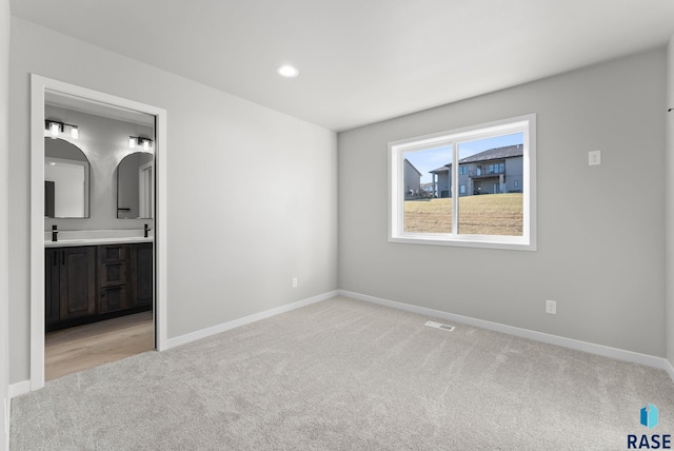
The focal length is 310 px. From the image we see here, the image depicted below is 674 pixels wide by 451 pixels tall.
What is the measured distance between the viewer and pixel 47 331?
10.6 feet

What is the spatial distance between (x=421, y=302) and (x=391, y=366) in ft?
4.89

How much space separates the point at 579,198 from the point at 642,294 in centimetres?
88

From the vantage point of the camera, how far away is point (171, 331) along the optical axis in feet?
9.43

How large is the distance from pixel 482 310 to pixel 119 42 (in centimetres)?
406

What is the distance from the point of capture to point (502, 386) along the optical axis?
86.6 inches

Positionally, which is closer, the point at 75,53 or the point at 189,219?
the point at 75,53

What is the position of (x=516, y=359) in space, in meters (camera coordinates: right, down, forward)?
(1.49, 1.11, 2.60)

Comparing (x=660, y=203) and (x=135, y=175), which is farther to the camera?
(x=135, y=175)

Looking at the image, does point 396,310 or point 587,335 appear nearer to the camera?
point 587,335

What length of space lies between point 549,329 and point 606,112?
77.4 inches

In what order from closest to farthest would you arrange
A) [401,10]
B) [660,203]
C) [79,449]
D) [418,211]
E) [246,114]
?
1. [79,449]
2. [401,10]
3. [660,203]
4. [246,114]
5. [418,211]

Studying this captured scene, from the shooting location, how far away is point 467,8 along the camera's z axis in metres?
1.99

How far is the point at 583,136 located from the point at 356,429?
2963mm

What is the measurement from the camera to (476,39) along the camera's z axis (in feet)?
7.56

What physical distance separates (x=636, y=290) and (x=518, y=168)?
56.7 inches

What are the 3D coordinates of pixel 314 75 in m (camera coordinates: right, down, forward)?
(-0.21, -1.38, 2.89)

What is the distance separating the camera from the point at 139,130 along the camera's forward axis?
14.0 ft

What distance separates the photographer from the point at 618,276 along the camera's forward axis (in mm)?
2596

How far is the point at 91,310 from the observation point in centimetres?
349

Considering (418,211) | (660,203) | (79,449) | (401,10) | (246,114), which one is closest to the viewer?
(79,449)

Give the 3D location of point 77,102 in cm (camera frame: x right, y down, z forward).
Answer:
(-284, -134, 344)

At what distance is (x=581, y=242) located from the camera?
2.76 metres
